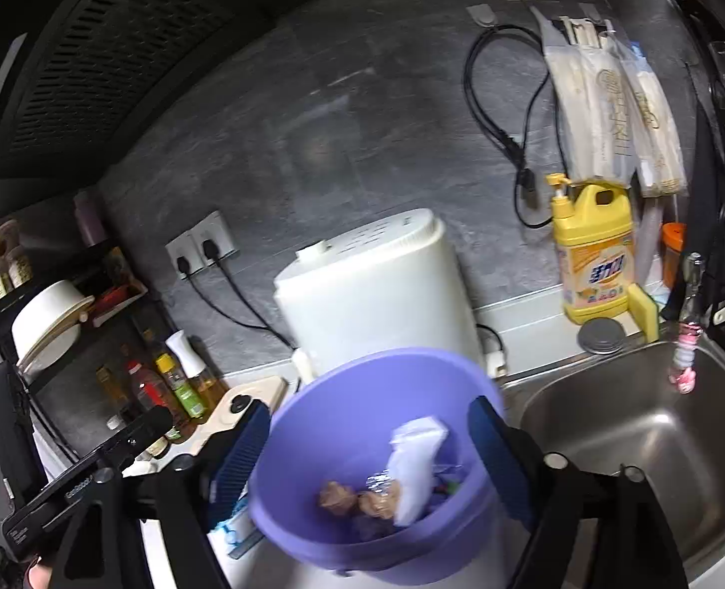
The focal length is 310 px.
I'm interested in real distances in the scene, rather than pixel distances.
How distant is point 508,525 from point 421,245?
0.932ft

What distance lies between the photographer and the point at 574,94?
28.7cm

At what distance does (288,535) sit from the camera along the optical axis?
13.3cm

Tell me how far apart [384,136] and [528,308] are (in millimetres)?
375

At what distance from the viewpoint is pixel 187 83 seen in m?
0.408

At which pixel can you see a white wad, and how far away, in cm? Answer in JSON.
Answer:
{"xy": [414, 464], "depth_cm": 23.8}

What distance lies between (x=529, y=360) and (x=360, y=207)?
1.175ft

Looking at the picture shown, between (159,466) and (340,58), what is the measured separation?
875 millimetres

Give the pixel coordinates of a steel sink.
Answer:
[641, 449]

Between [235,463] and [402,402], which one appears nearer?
[235,463]

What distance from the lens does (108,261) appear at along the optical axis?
0.579 m

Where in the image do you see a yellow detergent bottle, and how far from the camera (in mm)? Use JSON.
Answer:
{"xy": [595, 260], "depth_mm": 359}

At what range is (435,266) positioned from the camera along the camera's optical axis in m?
0.282

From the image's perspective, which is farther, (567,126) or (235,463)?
(567,126)

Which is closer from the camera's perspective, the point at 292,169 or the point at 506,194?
the point at 506,194

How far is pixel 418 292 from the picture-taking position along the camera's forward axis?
0.282 metres

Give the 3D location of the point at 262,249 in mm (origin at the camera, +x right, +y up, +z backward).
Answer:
(-183, 84, -540)

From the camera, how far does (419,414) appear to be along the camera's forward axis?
27.9cm

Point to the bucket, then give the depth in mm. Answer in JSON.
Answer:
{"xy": [348, 424], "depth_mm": 287}

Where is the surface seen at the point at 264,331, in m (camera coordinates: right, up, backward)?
(-0.204, -0.075, -0.613)

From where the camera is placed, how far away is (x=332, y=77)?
39.9cm
